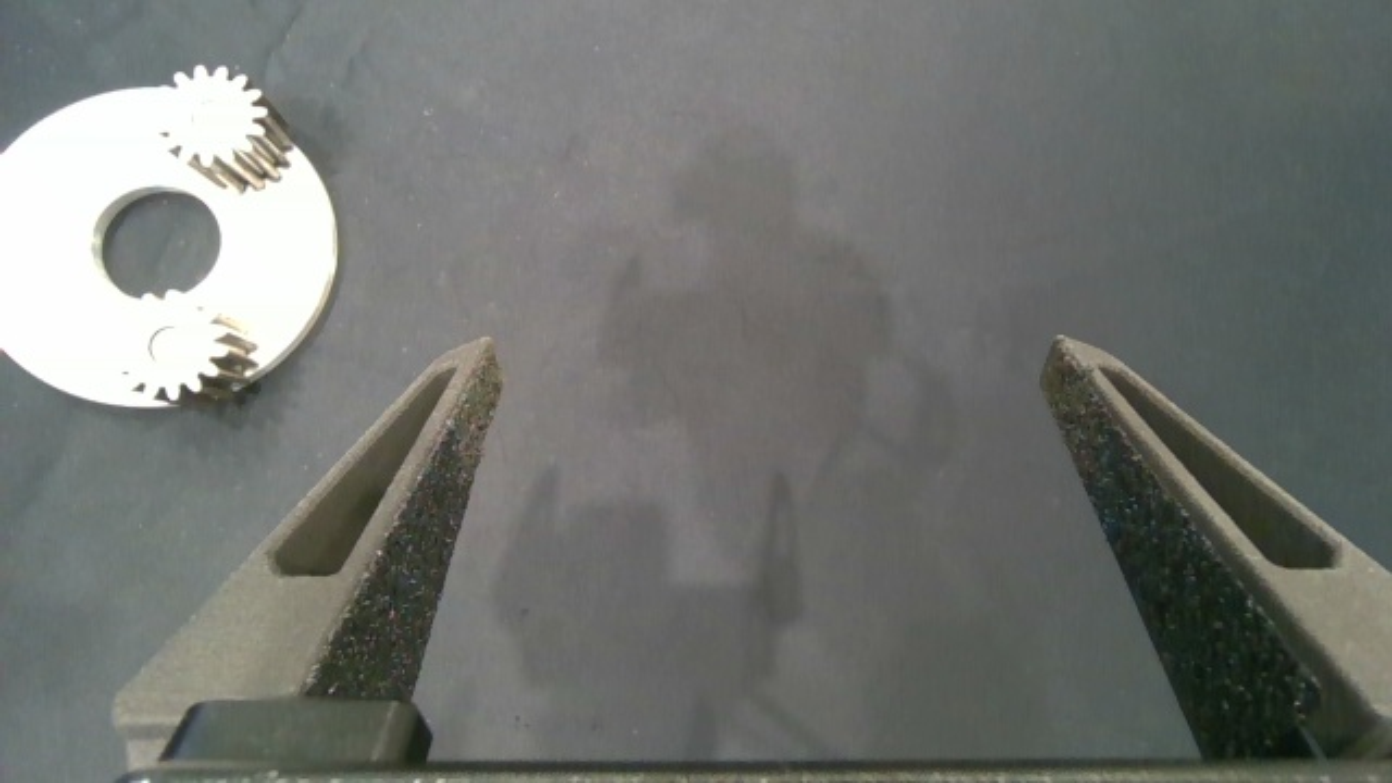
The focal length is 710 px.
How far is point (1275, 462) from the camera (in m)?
0.360
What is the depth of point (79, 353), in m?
0.284
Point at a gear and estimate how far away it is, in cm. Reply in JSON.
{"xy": [225, 131], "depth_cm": 28.4}
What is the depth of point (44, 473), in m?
0.284
